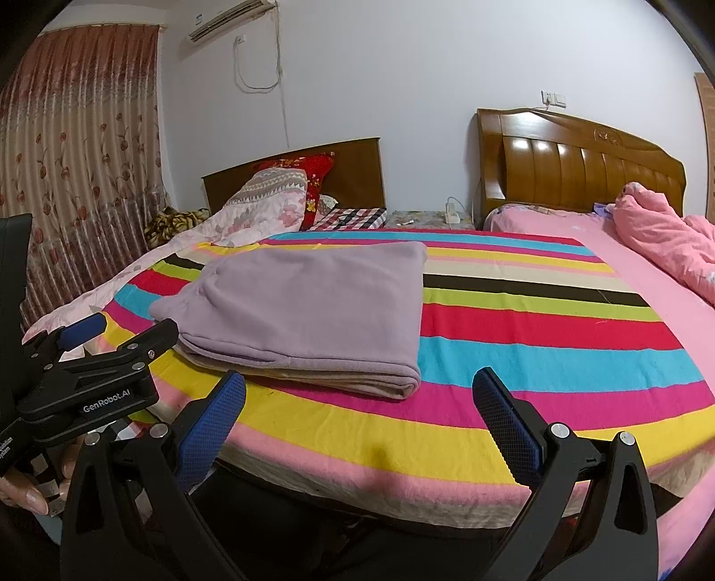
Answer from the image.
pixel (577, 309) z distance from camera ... 28cm.
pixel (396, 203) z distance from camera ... 171cm.
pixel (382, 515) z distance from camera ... 15cm.
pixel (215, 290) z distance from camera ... 31cm.
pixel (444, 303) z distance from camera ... 33cm.
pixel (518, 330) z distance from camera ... 27cm.
